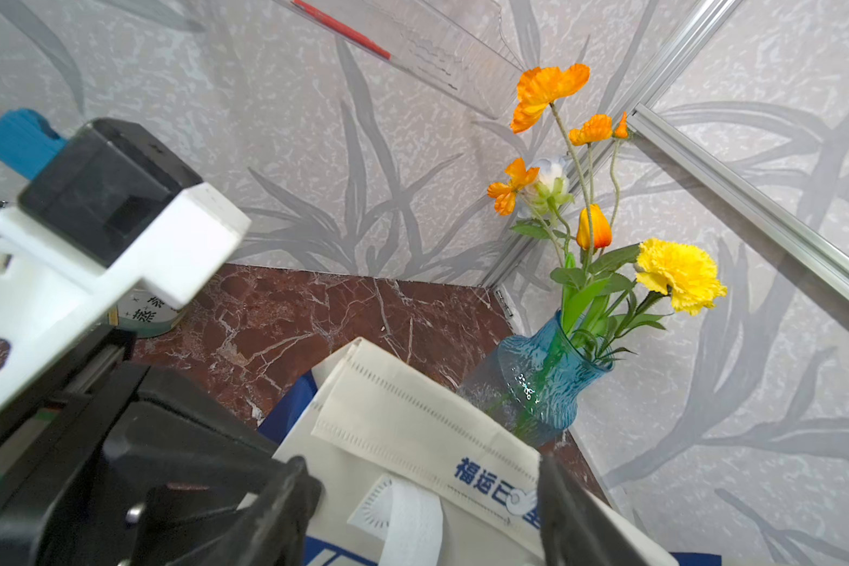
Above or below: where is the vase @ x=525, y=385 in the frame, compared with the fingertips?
Above.
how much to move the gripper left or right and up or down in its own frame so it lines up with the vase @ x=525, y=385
12.1 centimetres right, 22.8 centimetres down.
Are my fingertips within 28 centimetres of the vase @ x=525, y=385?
No.
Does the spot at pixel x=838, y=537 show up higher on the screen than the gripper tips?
No.
